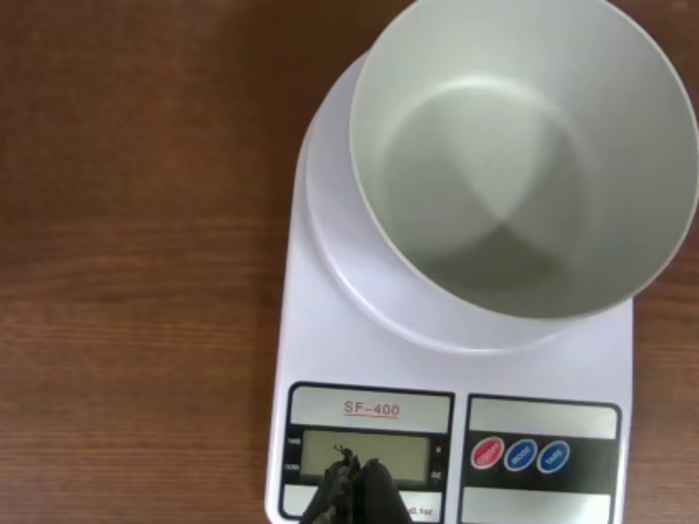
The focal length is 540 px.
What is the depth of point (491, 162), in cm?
22.1
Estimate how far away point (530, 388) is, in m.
0.23
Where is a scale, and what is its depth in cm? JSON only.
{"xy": [485, 406], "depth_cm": 22.6}
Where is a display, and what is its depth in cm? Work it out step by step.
Pixel: (403, 451)
Opposite edges: (303, 451), (426, 460)
Span in the image = √((426 − 303)² + (460 − 451)²) = 123 px
Real span ≈ 5.1 cm
Distance from the camera = focal length × real span ÷ span in the image = 540 × 5.1 ÷ 123 = 22.4 cm
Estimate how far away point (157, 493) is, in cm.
22.7
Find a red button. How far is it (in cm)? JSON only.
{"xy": [488, 451], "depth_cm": 22.6}
